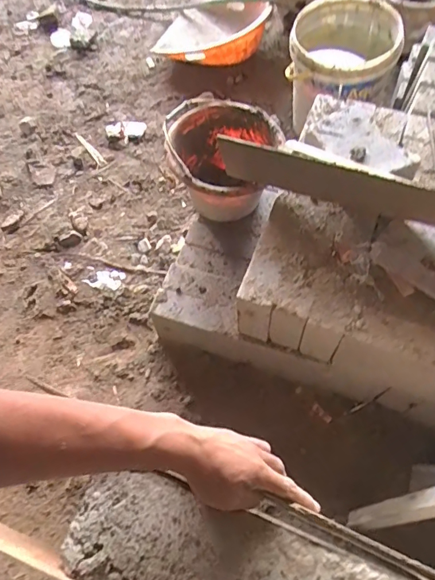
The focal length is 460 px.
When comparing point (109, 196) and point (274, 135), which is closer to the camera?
point (274, 135)

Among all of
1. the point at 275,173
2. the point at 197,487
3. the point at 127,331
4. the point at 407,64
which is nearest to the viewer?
the point at 197,487

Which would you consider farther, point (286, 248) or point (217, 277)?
point (217, 277)

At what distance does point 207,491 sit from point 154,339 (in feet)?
2.84

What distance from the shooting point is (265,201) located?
123.0 centimetres

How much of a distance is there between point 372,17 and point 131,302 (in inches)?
43.49

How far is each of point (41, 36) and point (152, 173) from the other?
0.91 meters

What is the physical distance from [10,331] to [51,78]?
1083 millimetres

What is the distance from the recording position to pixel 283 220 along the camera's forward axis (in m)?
0.99

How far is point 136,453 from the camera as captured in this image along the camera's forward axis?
1.349ft

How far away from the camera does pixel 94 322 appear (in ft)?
4.34

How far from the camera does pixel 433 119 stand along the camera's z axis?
106.1 cm

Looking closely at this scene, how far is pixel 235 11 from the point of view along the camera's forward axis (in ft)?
5.90

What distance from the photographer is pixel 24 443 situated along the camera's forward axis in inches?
13.85

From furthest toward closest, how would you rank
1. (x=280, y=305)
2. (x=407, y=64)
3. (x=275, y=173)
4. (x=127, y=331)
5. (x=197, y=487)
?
(x=407, y=64), (x=127, y=331), (x=275, y=173), (x=280, y=305), (x=197, y=487)

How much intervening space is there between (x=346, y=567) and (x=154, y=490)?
0.21 meters

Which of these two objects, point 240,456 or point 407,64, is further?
point 407,64

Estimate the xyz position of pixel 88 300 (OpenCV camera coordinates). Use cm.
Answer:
(-38.4, 3.1, 134.9)

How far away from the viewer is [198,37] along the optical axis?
5.798 feet

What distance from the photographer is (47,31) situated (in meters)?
1.90

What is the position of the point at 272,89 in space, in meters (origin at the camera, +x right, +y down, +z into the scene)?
(0.206, -0.745, 1.691)

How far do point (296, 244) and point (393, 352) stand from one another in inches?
11.32

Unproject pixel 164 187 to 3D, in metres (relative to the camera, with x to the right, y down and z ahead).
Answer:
(-0.178, -0.347, 1.541)
